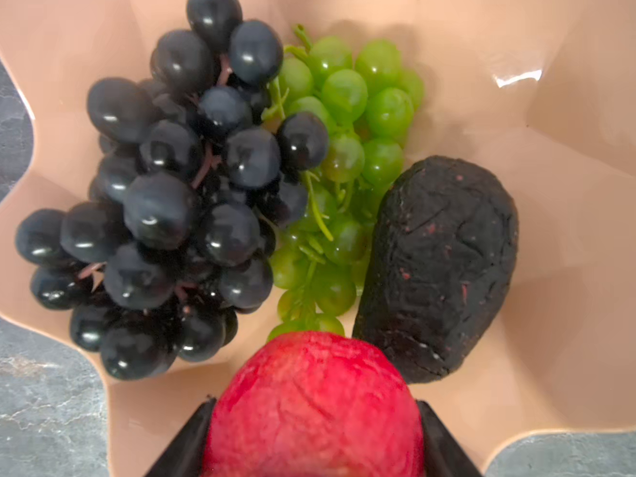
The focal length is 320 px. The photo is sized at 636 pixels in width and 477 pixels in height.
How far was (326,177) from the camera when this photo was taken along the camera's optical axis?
0.126 m

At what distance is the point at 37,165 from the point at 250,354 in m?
0.118

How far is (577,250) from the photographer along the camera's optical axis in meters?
0.124

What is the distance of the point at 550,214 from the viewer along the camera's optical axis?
5.12 inches

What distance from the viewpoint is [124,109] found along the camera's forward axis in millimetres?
94

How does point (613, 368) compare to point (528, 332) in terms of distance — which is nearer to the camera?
point (613, 368)

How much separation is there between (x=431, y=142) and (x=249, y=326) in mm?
121

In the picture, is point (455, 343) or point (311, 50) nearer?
point (455, 343)

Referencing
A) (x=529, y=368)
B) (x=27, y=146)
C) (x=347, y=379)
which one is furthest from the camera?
(x=27, y=146)

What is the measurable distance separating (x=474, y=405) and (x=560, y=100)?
0.114 metres

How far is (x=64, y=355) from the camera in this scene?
7.46 inches

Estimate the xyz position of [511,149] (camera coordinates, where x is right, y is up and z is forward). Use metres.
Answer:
(0.082, 0.036, 0.140)

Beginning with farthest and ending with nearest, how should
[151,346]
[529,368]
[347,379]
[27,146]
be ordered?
[27,146], [529,368], [151,346], [347,379]

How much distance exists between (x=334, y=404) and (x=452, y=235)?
2.42 inches

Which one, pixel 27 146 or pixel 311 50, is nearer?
pixel 311 50

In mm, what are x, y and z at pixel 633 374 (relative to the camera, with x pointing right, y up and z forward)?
(98, -40, 104)

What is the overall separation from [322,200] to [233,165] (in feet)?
0.141

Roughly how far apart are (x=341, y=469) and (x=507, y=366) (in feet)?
0.305

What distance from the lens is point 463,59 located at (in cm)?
13.9

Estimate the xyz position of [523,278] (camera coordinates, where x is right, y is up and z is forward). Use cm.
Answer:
(8.4, -1.5, 13.6)

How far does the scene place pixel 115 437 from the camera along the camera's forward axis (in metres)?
0.122

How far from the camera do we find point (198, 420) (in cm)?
7.8

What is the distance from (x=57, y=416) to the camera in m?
0.192
